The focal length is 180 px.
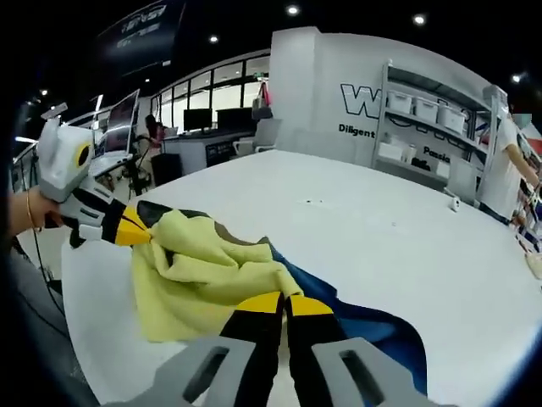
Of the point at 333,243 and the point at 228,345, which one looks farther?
the point at 333,243

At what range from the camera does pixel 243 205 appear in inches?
16.63

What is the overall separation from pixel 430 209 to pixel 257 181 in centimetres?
63.8

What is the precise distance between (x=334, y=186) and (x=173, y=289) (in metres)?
0.543

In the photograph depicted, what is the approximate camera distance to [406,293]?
0.670 feet

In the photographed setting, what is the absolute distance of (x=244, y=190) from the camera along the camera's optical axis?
19.72 inches

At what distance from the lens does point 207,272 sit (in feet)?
0.544

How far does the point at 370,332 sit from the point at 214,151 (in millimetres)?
2275

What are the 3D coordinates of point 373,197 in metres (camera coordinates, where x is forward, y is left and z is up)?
(0.517, -0.292, 0.047)

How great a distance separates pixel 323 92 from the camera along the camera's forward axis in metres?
2.096

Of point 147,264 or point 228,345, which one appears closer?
point 228,345

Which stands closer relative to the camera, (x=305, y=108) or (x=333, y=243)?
(x=333, y=243)

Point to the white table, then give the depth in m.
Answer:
(356, 229), 0.356 m

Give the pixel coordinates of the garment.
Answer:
(199, 271)

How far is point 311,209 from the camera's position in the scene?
16.69 inches

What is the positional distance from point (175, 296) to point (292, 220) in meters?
0.273

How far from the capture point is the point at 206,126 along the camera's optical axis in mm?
2538

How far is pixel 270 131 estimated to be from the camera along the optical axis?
2.081 meters

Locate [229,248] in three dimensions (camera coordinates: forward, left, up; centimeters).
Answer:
(22.3, 6.8, -4.7)
